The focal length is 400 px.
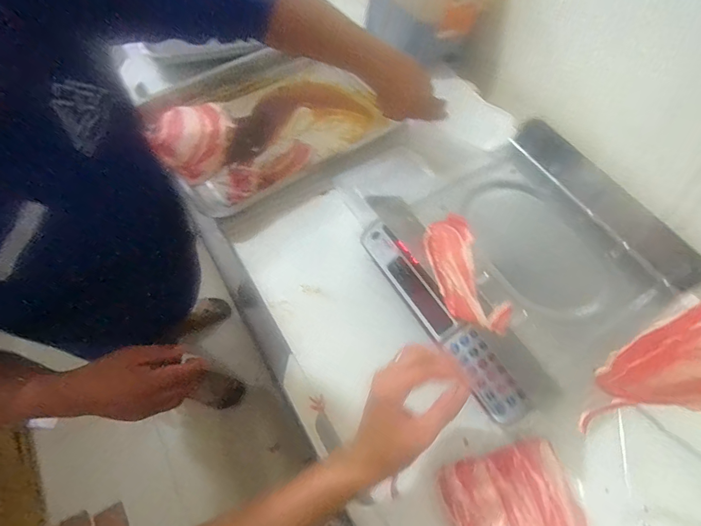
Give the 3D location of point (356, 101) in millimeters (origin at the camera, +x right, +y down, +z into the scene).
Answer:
(13, -319, 795)

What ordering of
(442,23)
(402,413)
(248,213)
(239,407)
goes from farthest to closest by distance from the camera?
(239,407) > (442,23) > (248,213) > (402,413)

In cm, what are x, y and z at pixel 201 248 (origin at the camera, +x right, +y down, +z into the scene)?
(-55.1, -5.2, 148.6)

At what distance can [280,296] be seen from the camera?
640mm

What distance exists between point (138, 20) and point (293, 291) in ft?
1.538

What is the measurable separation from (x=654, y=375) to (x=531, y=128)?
0.485 metres

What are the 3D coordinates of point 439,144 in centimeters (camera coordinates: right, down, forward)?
(15.8, -20.9, 71.3)

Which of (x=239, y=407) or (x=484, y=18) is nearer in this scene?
(x=484, y=18)

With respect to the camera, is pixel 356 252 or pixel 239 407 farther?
pixel 239 407

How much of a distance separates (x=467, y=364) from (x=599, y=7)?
659 mm

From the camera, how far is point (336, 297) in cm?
66.0

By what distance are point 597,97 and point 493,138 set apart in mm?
268

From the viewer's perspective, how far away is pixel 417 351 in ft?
1.301

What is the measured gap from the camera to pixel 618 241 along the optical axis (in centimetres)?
60.6

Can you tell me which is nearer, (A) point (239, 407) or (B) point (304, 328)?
(B) point (304, 328)

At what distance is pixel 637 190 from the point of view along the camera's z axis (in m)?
0.773

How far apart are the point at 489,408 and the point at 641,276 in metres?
0.298

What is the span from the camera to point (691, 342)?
11.25 inches

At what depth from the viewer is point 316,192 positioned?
73.8 cm

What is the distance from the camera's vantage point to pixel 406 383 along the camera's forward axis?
389mm

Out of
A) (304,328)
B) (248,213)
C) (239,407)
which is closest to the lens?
(304,328)

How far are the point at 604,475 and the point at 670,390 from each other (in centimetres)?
32.5

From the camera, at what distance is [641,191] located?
768 mm
